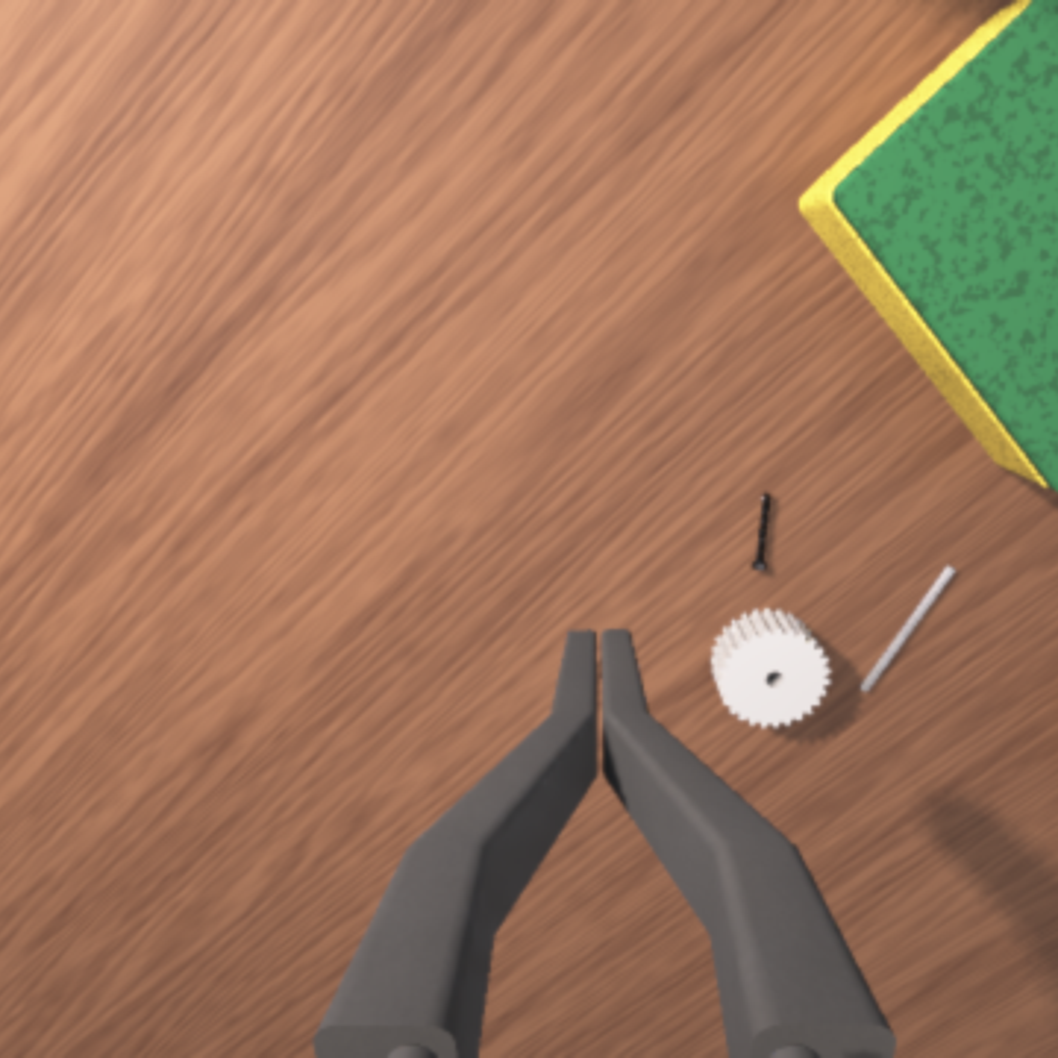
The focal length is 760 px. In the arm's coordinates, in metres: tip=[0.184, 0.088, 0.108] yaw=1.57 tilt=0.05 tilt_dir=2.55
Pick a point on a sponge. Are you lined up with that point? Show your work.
Sponge: pixel (1047, 242)
Spot straight below the gripper: (589, 504)
Gap right in the image: about 0.120 m
Gap up in the image: about 0.081 m
Image right, in the arm's axes = (cos(yaw), sin(yaw)) = (cos(1.57), sin(1.57)) = (0.001, 1.000)
Image up, in the arm's axes = (-sin(yaw), cos(yaw)) = (-1.000, 0.001)
Move = gap right * image right + gap up * image up = 0.120 * (0.001, 1.000) + 0.081 * (-1.000, 0.001) = (-0.081, 0.120) m
Goal = tip + move = (0.184, 0.088) + (-0.081, 0.120) = (0.103, 0.208) m
Length of the move = sqrt((-0.081)^2 + 0.120^2) = 0.145 m
Lined up (within 0.02 m)? 0.145 >= 0.02, so no
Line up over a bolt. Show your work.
Bolt: pixel (762, 536)
Spot straight below the gripper: (589, 504)
Gap right in the image: about 0.059 m
Gap up in the image: about -0.011 m
Image right, in the arm's axes = (cos(yaw), sin(yaw)) = (cos(1.57), sin(1.57)) = (0.001, 1.000)
Image up, in the arm's axes = (-sin(yaw), cos(yaw)) = (-1.000, 0.001)
Move = gap right * image right + gap up * image up = 0.059 * (0.001, 1.000) + (-0.011) * (-1.000, 0.001) = (0.011, 0.059) m
Goal = tip + move = (0.184, 0.088) + (0.011, 0.059) = (0.195, 0.147) m
Length of the move = sqrt(0.011^2 + 0.059^2) = 0.060 m
Lined up to begin with (within 0.02 m)? 0.060 >= 0.02, so no
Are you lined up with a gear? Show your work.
Gear: pixel (768, 668)
Spot straight below the gripper: (589, 504)
Gap right in the image: about 0.061 m
Gap up in the image: about -0.054 m
Image right, in the arm's axes = (cos(yaw), sin(yaw)) = (cos(1.57), sin(1.57)) = (0.001, 1.000)
Image up, in the arm's axes = (-sin(yaw), cos(yaw)) = (-1.000, 0.001)
Move = gap right * image right + gap up * image up = 0.061 * (0.001, 1.000) + (-0.054) * (-1.000, 0.001) = (0.054, 0.061) m
Goal = tip + move = (0.184, 0.088) + (0.054, 0.061) = (0.238, 0.149) m
Length of the move = sqrt(0.054^2 + 0.061^2) = 0.081 m
Lined up (within 0.02 m)? 0.081 >= 0.02, so no
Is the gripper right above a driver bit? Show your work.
Driver bit: pixel (909, 627)
Spot straight below the gripper: (589, 504)
Gap right in the image: about 0.114 m
Gap up in the image: about -0.047 m
Image right, in the arm's axes = (cos(yaw), sin(yaw)) = (cos(1.57), sin(1.57)) = (0.001, 1.000)
Image up, in the arm's axes = (-sin(yaw), cos(yaw)) = (-1.000, 0.001)
Move = gap right * image right + gap up * image up = 0.114 * (0.001, 1.000) + (-0.047) * (-1.000, 0.001) = (0.047, 0.114) m
Goal = tip + move = (0.184, 0.088) + (0.047, 0.114) = (0.231, 0.202) m
Length of the move = sqrt(0.047^2 + 0.114^2) = 0.123 m
Lined up (within 0.02 m)? 0.123 >= 0.02, so no
